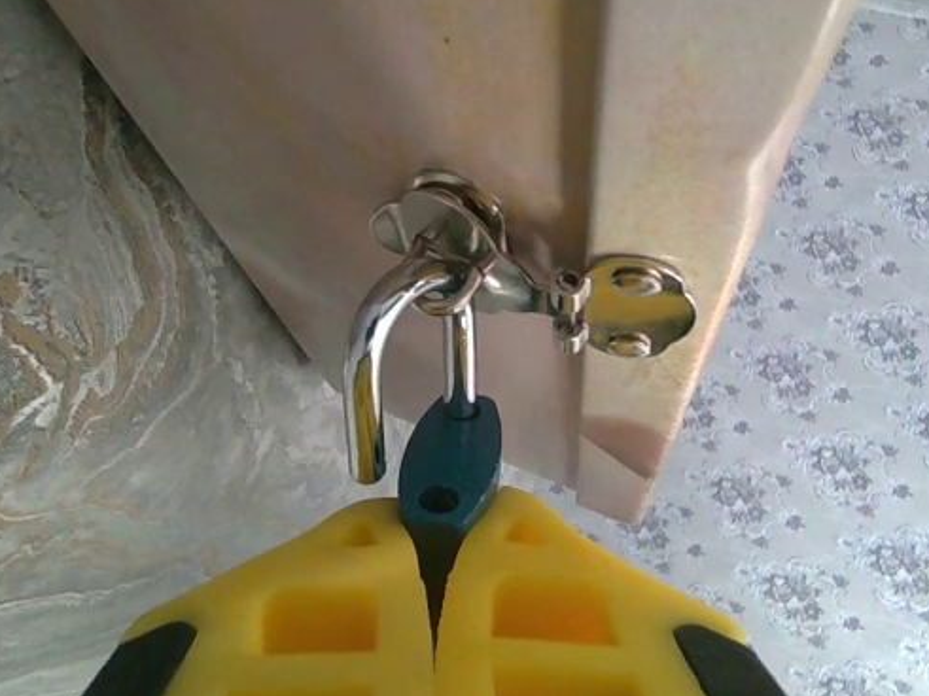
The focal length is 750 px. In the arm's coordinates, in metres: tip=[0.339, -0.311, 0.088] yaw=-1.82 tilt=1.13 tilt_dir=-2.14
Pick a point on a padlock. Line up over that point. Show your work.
Padlock: at (449, 468)
Going straight down, the gripper lands at: (37, 358)
Error right in the picture ≈ 0.002 m
Error up in the picture ≈ 0.016 m (measured parallel to the ground, though from here the point appears below the landing spot)
Picture right, in the arm's axes = (cos(yaw), sin(yaw)) = (cos(-1.82), sin(-1.82)) = (-0.247, -0.969)
Picture up, in the arm's axes = (-sin(yaw), cos(yaw)) = (0.969, -0.247)
Move = error right · picture right + error up · picture up = 0.002 · (-0.247, -0.969) + 0.016 · (0.969, -0.247) = (0.015, -0.006) m
Goal = tip + move = (0.339, -0.311) + (0.015, -0.006) = (0.354, -0.317) m
Length of the move = √(0.015² + (-0.006)²) = 0.016 m
Lined up already (within 0.02 m)? 0.016 < 0.02, so yes
